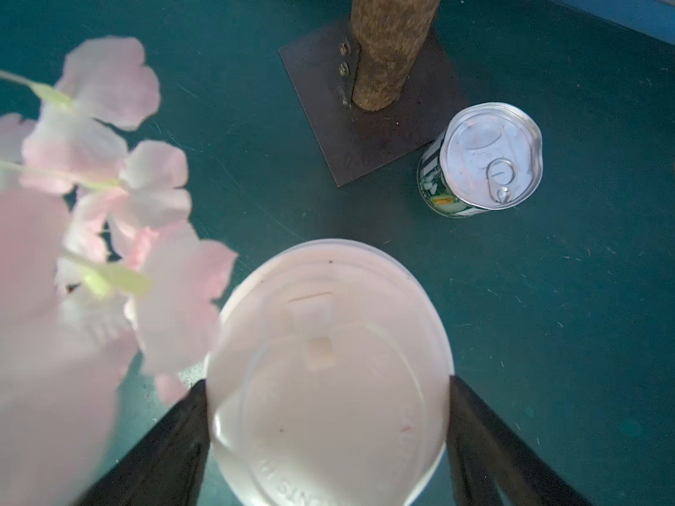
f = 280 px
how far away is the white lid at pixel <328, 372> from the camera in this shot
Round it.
9 centimeters.
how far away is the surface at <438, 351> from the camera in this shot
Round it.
9 centimeters.
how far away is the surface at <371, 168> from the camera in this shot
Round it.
27 centimeters.
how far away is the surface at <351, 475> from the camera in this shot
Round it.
9 centimeters.
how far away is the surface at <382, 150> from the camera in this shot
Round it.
27 centimeters.
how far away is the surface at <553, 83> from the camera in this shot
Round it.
28 centimeters.
